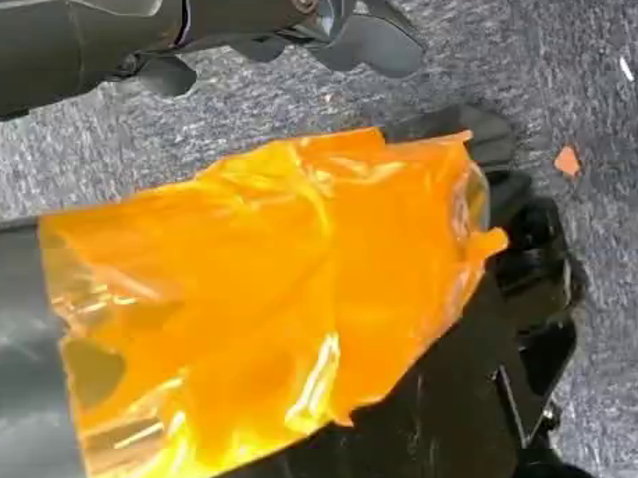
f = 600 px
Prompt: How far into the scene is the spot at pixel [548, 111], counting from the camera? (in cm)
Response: 64.4

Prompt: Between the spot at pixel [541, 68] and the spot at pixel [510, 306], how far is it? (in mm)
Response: 464

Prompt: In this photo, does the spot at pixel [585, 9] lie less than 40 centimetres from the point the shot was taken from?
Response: nope

